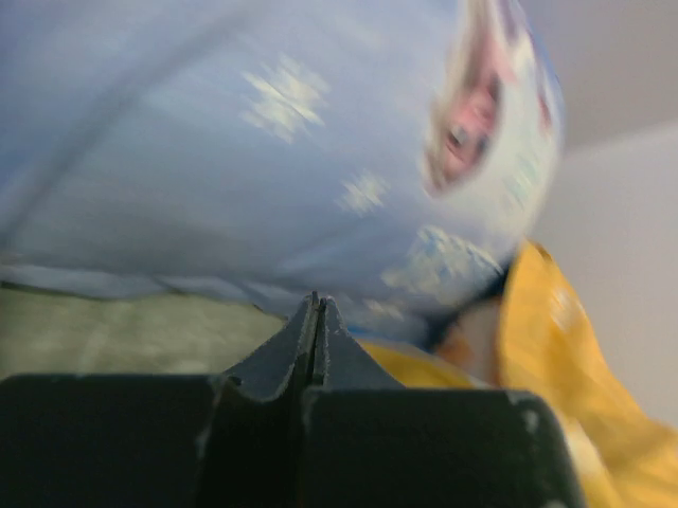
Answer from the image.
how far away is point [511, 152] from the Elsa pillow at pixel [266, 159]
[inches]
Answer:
My estimate is 9.9 in.
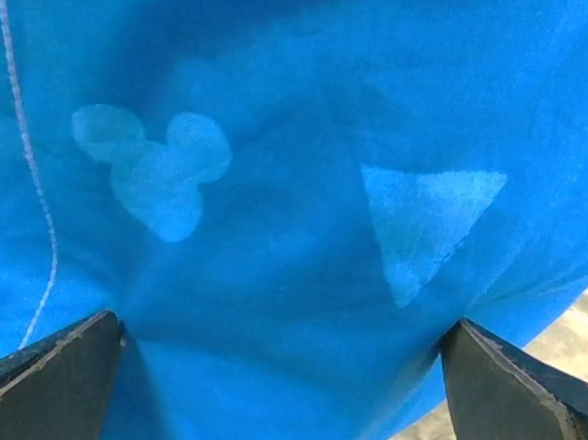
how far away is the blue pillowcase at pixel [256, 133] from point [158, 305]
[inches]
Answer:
My estimate is 1.9 in.
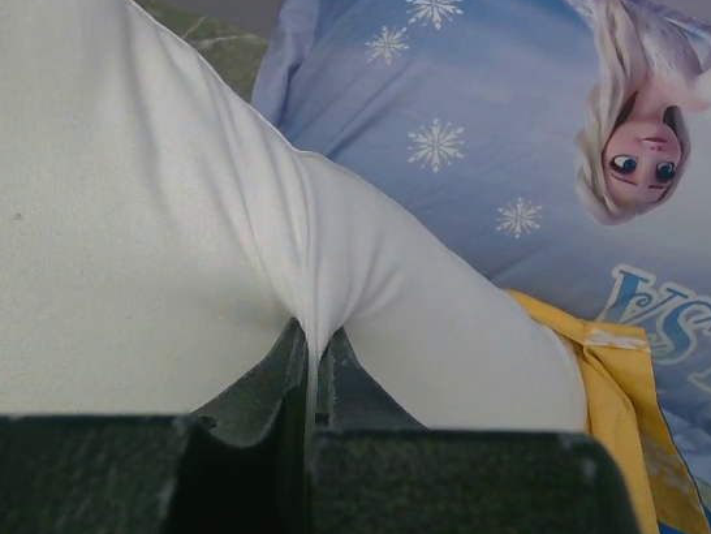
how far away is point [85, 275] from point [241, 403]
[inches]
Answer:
My estimate is 3.6 in.
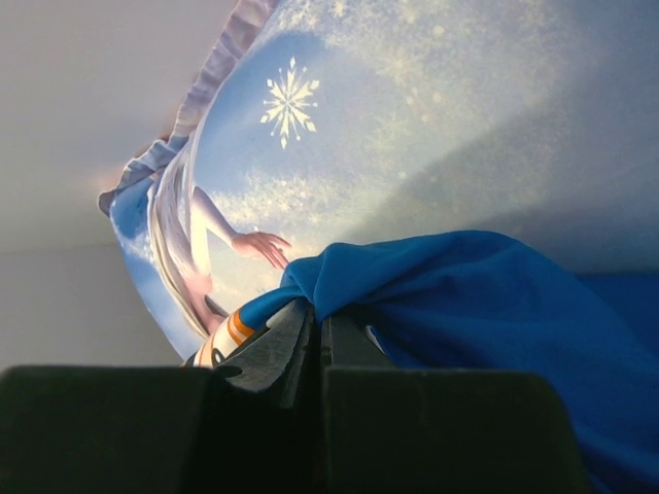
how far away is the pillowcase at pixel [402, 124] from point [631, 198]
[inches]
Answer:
My estimate is 3.3 in.
